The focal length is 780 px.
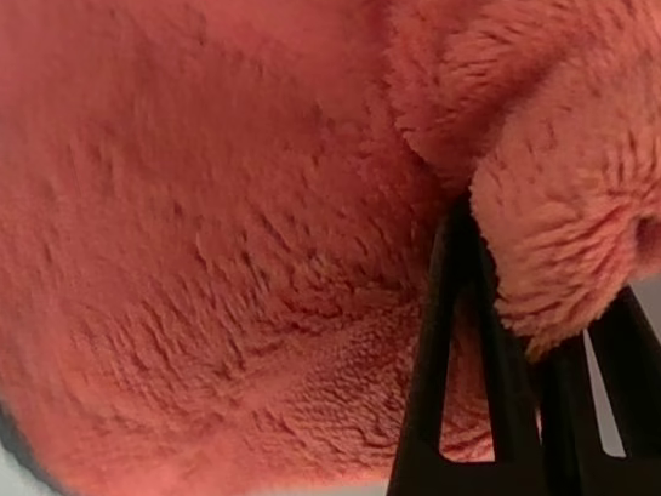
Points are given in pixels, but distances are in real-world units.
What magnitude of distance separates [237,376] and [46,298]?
1.49 inches

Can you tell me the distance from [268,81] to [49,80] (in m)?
0.037

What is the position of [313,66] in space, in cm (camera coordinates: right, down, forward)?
(-0.2, -2.9, 12.5)

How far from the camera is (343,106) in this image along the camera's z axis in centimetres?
12.5

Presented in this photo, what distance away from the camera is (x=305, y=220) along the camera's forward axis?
0.427 feet

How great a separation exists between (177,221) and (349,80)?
3.9cm

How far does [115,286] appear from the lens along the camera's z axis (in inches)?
5.69

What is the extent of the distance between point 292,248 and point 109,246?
3.4 cm

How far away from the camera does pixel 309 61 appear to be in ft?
0.409

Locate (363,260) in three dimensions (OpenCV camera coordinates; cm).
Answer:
(0.6, 0.2, 12.8)

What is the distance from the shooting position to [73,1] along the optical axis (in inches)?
5.12

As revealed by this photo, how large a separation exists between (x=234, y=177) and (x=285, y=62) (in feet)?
0.069

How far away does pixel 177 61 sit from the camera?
0.425 ft

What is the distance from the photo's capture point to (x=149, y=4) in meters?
0.127

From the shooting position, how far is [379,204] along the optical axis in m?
0.126

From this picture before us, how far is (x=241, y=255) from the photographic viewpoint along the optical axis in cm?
13.6

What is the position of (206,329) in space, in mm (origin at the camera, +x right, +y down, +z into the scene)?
(-21, 14, 140)
